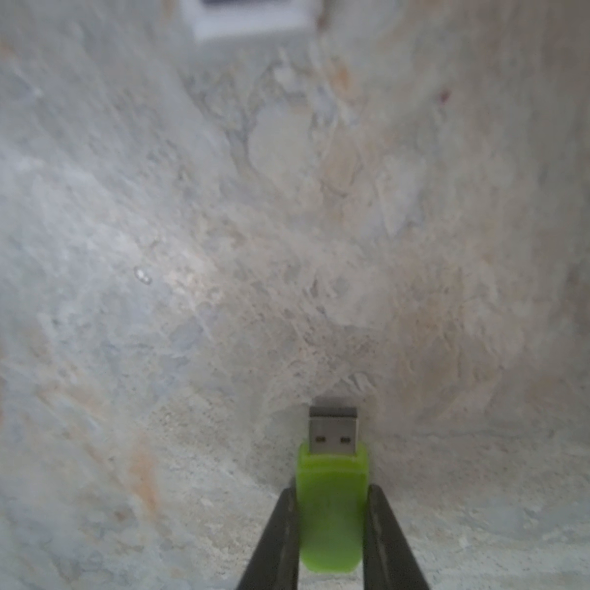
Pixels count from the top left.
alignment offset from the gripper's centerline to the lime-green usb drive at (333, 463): 0.0 centimetres to the left / 1.9 centimetres up
